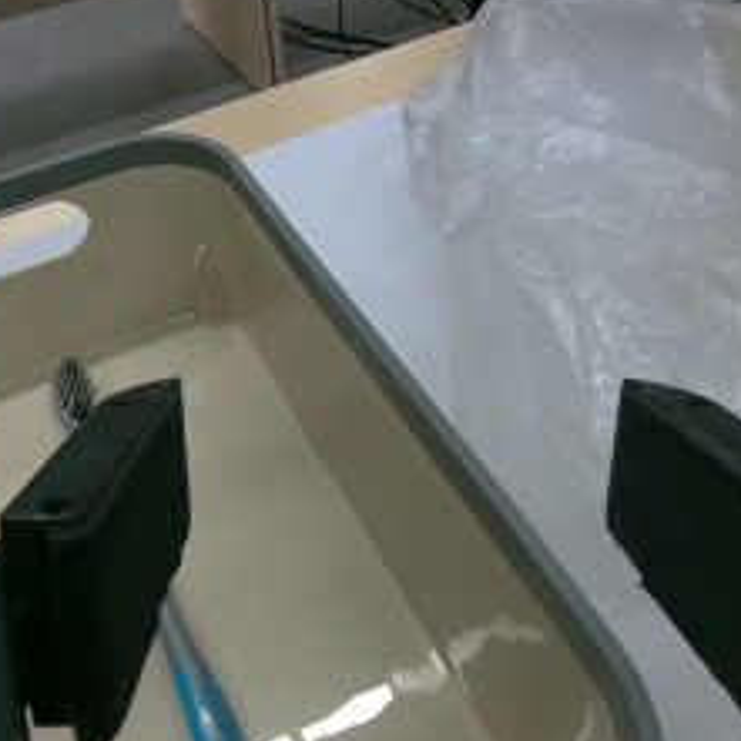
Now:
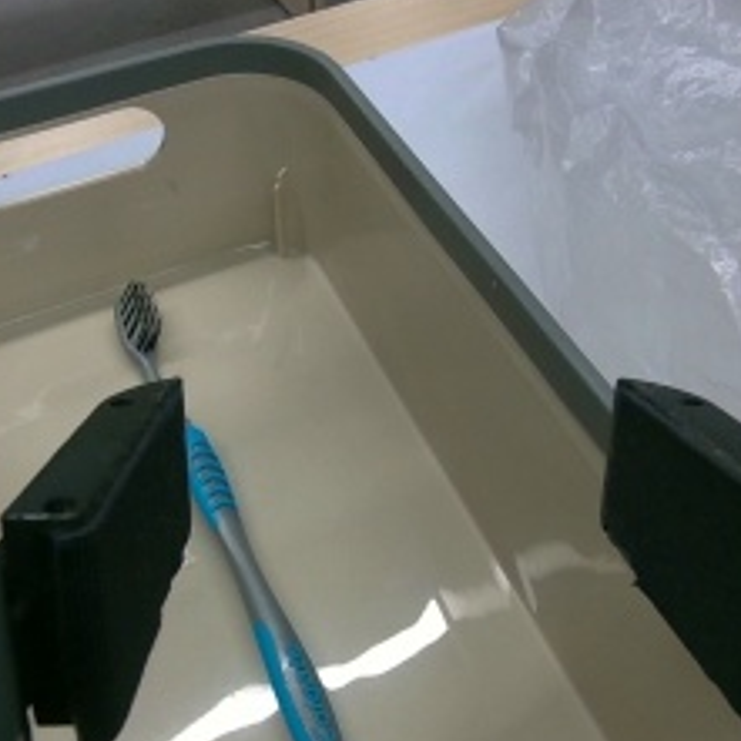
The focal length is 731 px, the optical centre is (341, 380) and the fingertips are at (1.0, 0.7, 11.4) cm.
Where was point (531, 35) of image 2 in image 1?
[429, 110]
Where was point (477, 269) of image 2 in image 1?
[348, 331]
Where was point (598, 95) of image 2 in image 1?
[478, 163]
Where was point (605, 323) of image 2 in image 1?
[482, 370]
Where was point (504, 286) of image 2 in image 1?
[368, 345]
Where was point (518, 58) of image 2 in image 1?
[414, 132]
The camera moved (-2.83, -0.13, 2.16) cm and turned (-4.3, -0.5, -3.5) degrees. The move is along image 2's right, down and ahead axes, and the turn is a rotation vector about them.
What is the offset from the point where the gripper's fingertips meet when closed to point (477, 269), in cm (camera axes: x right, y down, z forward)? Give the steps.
In image 1: (348, 331)
Lens distortion: small
With the camera's turn undone = (348, 331) rotated by (4.3, 0.5, 3.5) degrees = (359, 276)
Shift in x = 359 − 477 = -118 px
Pixels from centre = 359 − 341 = 18 px
Depth = (focal length × move right − pixels from centre × move ahead) / shift = (731 × (-2.83) − 18 × 2.16) / (-118) = (-2068.73 − 38.88) / (-118) = -2107.61 / (-118) = 17.9 cm
Right of the camera = (x − centre x) × depth / focal length = (477 − 341) × 17.9 / 731 = 3.3 cm
Down from the camera = (y − centre y) × depth / focal length = (269 − 380) × 17.9 / 731 = -2.7 cm
From the fingertips = (right, down, depth) − fingertips = (3.3, -2.7, 17.9) − (1.0, 0.7, 11.4) = (2.3, -3.4, 6.5) cm
Would the fingertips close on that exact spot? no
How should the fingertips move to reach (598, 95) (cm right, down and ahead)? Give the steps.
In image 1: (478, 163)
Lens distortion: small
With the camera's turn undone = (478, 163) rotated by (4.3, 0.5, 3.5) degrees = (503, 111)
Shift in x = 503 − 598 = -95 px
Pixels from centre = 503 − 341 = 162 px
Depth = (focal length × move right − pixels from centre × move ahead) / shift = (731 × (-2.83) − 162 × 2.16) / (-95) = (-2068.73 − 349.92) / (-95) = -2418.65 / (-95) = 25.5 cm
Right of the camera = (x − centre x) × depth / focal length = (598 − 341) × 25.5 / 731 = 9.0 cm
Down from the camera = (y − centre y) × depth / focal length = (95 − 380) × 25.5 / 731 = -9.9 cm
From the fingertips = (right, down, depth) − fingertips = (9.0, -9.9, 25.5) − (1.0, 0.7, 11.4) = (8.0, -10.6, 14.1) cm
Would the fingertips close on that exact spot? no
